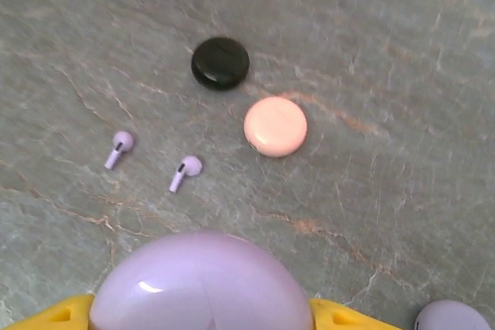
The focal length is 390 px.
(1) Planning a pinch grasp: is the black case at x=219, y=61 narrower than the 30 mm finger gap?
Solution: No
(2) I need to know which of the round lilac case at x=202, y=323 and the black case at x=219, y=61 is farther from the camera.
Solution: Farther: the black case
